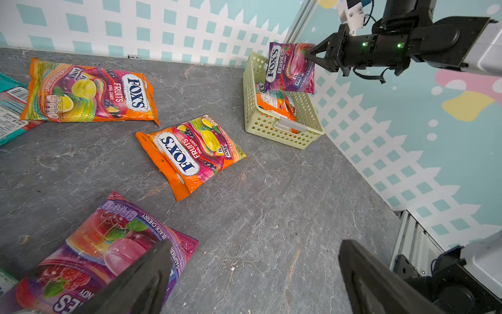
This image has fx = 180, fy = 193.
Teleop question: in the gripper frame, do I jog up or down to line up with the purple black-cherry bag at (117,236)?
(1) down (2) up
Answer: 1
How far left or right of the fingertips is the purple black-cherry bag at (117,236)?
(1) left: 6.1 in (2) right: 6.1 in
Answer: 1
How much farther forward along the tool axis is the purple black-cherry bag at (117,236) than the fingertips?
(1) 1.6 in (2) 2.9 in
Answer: 2
